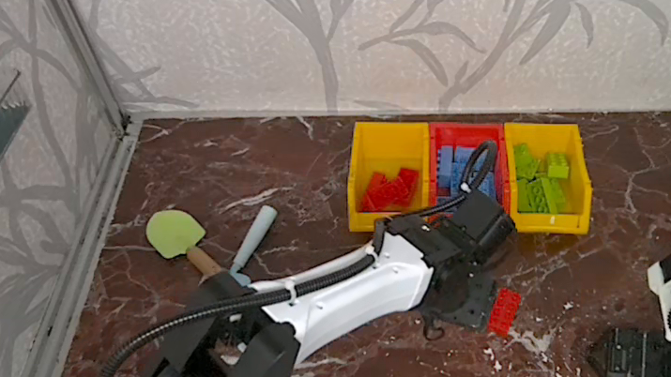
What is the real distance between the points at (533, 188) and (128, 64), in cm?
71.6
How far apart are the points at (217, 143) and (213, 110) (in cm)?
10.0
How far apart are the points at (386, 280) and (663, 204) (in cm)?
66.5
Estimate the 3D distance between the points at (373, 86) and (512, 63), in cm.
24.6
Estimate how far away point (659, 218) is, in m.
1.097
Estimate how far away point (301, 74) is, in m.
1.205
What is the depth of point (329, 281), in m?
0.555
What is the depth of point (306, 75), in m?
1.209
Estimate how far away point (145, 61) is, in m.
1.179
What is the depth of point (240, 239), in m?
1.050
